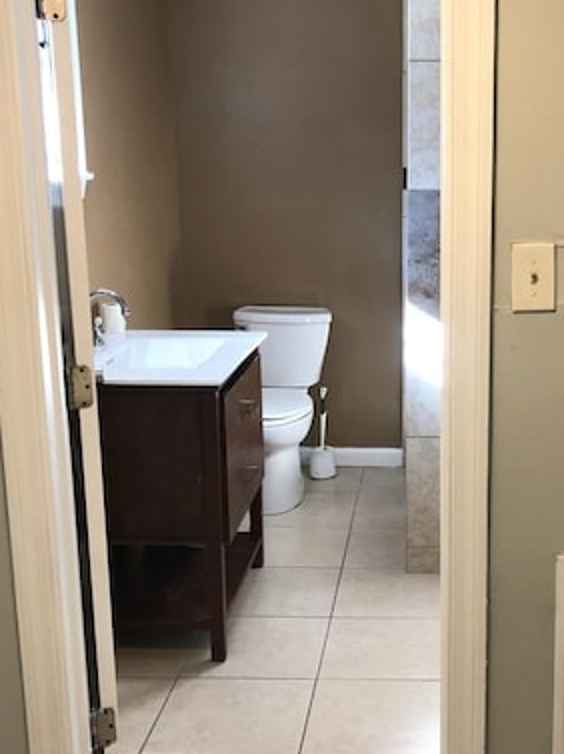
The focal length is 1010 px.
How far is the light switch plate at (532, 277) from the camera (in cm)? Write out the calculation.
Endpoints: (533, 242), (532, 312)
True size ≈ 12.3 cm
Apparent size = √((533 - 532)² + (312 - 242)²) = 70 px
Depth = focal length × true size / apparent size = 1010 × 12.3 / 70 = 177.5 cm
